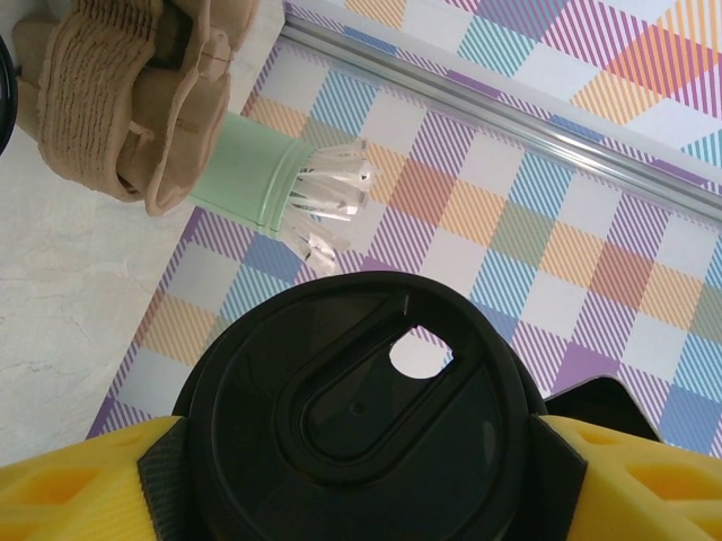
Report the depth value at the lid located at [361, 441]. Measure in inches. Roughly is fine. -> 4 inches from the camera.
Report the depth value at pixel [451, 102]. Measure in inches. Roughly is fine. -> 28 inches from the camera.
Report the depth value at pixel [668, 187]. Measure in inches. Roughly is fine. -> 28 inches from the camera.
Report the depth value at pixel [244, 198]. Measure in inches. Roughly is fine. -> 17 inches from the camera.
